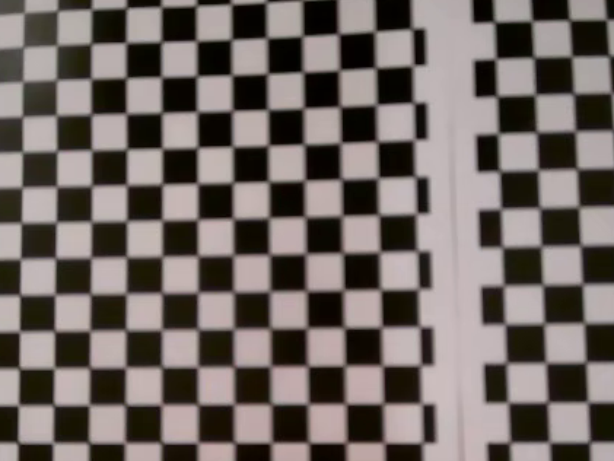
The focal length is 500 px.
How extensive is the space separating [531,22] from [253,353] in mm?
77

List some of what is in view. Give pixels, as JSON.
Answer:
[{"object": "white band", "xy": [455, 273]}]

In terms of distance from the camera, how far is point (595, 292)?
87 mm

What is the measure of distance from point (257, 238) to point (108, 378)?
0.120ft

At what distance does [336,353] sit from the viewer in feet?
0.29

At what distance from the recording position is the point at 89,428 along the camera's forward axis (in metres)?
0.09

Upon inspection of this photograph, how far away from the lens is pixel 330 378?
8.7 cm

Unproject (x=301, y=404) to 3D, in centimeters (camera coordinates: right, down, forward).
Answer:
(-0.1, 3.1, 8.7)

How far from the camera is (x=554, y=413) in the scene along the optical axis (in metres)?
0.09

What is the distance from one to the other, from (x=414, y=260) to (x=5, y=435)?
0.08 m

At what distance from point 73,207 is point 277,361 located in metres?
0.05

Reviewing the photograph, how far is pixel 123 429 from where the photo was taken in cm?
8.8

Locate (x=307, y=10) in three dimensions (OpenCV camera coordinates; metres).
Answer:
(0.000, -0.040, 0.095)

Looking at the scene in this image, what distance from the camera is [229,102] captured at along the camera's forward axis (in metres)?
0.09

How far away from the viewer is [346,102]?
93mm
